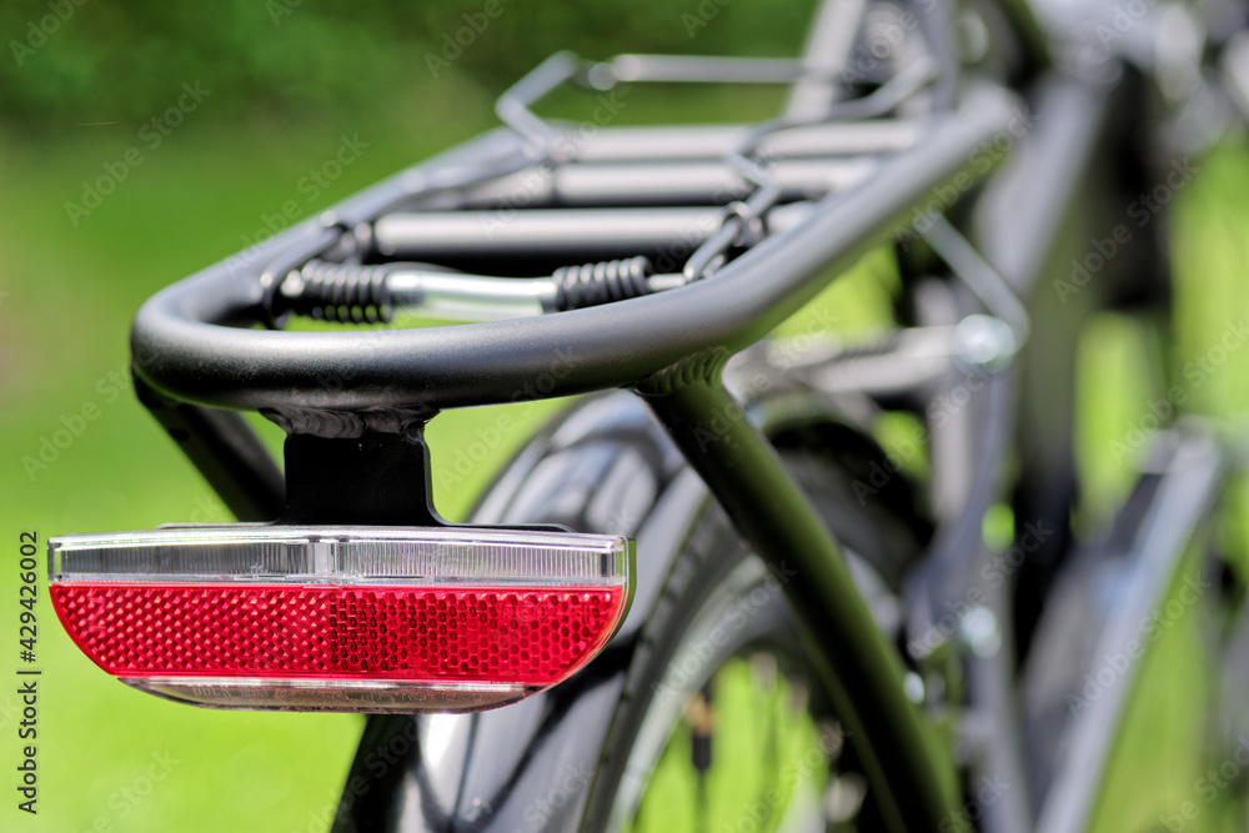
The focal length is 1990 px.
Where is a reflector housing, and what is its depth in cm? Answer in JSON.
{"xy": [339, 615], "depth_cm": 37.6}
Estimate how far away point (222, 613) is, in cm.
38.2
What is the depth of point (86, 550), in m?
0.385
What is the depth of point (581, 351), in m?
0.363
